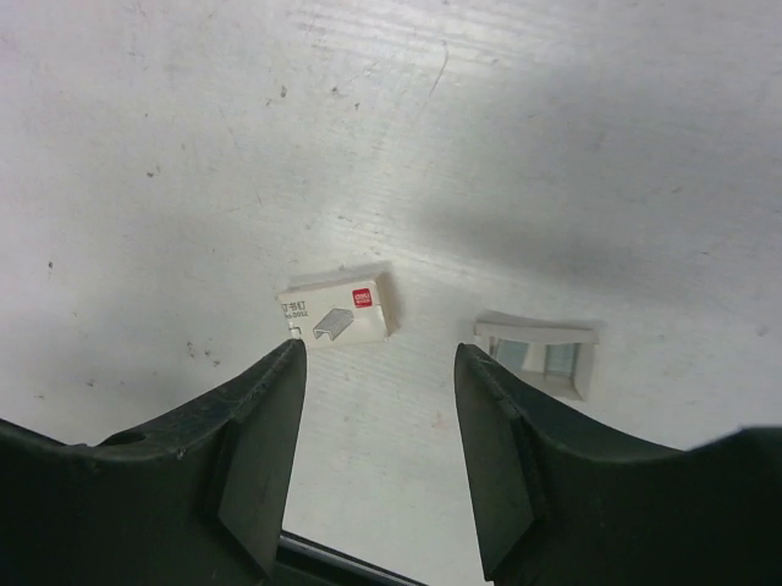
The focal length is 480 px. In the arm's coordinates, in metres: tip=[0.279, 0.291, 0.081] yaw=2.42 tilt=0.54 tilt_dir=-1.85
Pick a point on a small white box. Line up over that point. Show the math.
Small white box: at (346, 308)
Where the gripper would land: (425, 268)
Offset right in the picture: about -0.033 m
Offset up in the picture: about -0.017 m
Picture right, in the arm's axes = (cos(yaw), sin(yaw)) = (cos(2.42), sin(2.42)) = (-0.751, 0.661)
Picture up, in the arm's axes = (-sin(yaw), cos(yaw)) = (-0.661, -0.751)
Move = offset right * picture right + offset up * picture up = -0.033 * (-0.751, 0.661) + (-0.017) * (-0.661, -0.751) = (0.036, -0.009) m
New position = tip + move = (0.279, 0.291) + (0.036, -0.009) = (0.315, 0.282) m
Distance to move = sqrt(0.036^2 + (-0.009)^2) = 0.037 m
Lined up before moving (within 0.02 m)? 0.037 >= 0.02, so no
